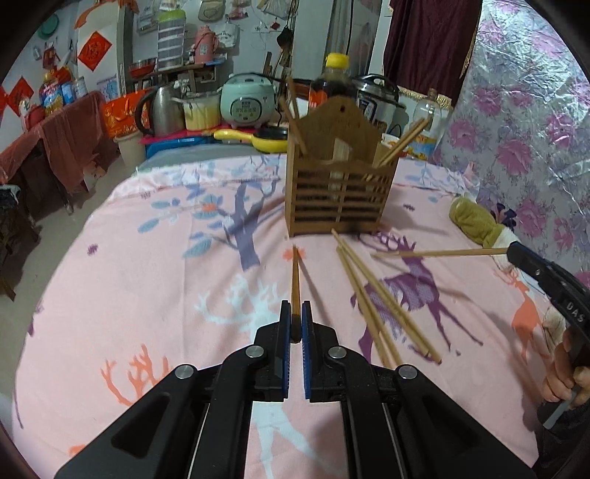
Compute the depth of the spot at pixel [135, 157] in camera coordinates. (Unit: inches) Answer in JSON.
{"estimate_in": 53.9}

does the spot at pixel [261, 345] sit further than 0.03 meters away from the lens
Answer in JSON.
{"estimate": true}

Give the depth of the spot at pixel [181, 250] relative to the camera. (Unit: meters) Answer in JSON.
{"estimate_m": 0.280}

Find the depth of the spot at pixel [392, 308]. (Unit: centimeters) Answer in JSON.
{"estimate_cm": 24.2}

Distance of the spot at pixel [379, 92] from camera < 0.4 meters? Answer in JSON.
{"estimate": false}

